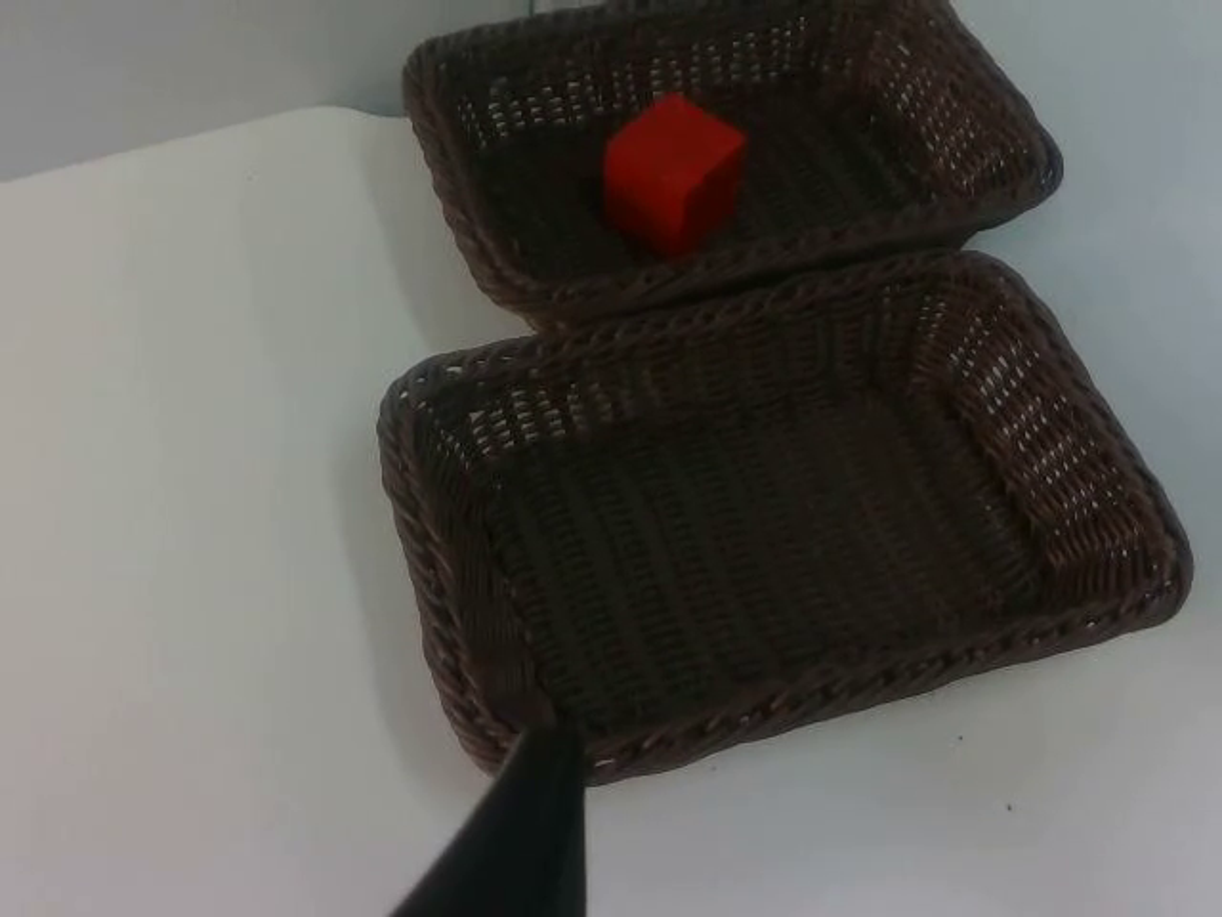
Edge to edge, how wide is the red cube at (673, 167)?
(A) 71 millimeters
(B) 130 millimeters
Answer:
A
camera to the red cube at (673, 167) distance pls
(A) 551 millimeters
(B) 341 millimeters
Answer:
A
